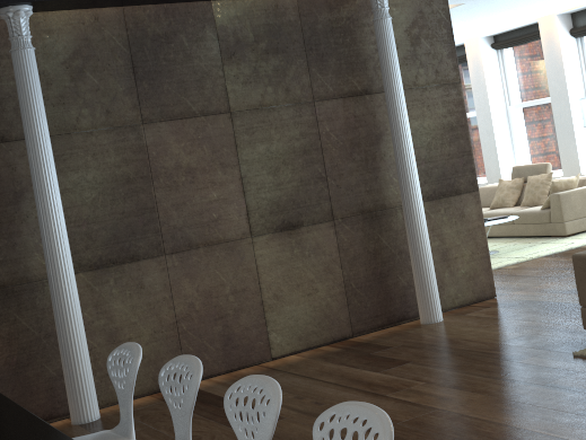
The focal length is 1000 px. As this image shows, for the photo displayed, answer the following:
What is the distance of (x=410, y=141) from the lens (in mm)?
8377

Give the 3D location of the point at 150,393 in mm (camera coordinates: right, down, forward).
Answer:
(-1043, 1280, 7672)

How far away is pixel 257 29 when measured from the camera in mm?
8108

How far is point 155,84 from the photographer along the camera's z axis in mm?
7728

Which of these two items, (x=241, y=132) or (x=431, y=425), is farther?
(x=241, y=132)

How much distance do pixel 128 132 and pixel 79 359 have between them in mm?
1699

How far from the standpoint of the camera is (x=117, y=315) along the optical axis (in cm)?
757

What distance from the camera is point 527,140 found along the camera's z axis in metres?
15.5

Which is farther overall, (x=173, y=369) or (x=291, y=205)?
(x=291, y=205)

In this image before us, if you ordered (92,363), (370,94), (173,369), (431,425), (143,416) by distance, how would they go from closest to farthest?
(173,369)
(431,425)
(143,416)
(92,363)
(370,94)

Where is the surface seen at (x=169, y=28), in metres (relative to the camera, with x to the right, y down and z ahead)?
(-0.94, -1.48, 7.79)

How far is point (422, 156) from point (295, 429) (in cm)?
353

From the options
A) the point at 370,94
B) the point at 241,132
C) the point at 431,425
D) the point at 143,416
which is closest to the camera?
the point at 431,425

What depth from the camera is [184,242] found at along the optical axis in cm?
781

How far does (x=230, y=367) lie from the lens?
7.95 metres

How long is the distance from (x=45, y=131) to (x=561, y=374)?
3821 mm

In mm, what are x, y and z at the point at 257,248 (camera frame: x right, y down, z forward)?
(-272, 226, 8070)

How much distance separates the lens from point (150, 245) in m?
7.69

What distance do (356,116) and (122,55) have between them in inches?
80.3

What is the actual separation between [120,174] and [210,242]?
0.87 meters

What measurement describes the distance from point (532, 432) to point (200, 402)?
2807 mm

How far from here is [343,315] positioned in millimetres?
8405

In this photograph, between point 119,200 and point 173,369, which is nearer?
point 173,369
